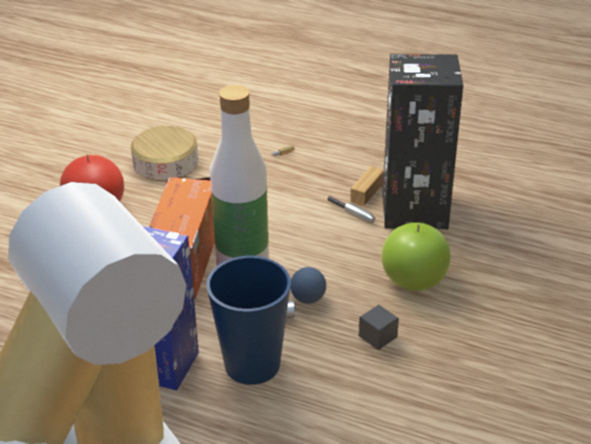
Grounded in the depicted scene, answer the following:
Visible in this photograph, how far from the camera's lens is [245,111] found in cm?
104.3

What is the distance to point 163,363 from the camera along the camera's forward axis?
3.327 feet

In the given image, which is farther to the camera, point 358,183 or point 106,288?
point 358,183

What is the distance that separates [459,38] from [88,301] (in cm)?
113.0

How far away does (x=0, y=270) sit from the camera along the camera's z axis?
118.3 cm

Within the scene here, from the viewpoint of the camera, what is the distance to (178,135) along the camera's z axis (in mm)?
1340

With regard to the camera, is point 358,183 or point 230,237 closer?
point 230,237

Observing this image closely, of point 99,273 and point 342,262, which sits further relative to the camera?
point 342,262

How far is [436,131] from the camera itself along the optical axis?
3.782 ft

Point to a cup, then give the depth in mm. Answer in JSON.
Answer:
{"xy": [249, 328], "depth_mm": 980}

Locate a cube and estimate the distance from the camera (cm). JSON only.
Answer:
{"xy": [378, 326], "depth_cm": 106.2}

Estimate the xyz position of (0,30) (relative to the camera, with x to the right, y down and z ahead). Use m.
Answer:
(-0.469, -0.303, 1.651)

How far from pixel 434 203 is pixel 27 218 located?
653mm

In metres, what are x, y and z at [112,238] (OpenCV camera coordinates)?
(-0.110, 0.010, 0.621)

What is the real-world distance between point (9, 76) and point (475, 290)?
78.8 cm

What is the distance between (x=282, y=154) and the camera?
136.0cm

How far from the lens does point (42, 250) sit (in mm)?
633

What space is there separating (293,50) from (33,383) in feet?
3.391

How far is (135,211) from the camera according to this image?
127.0 cm
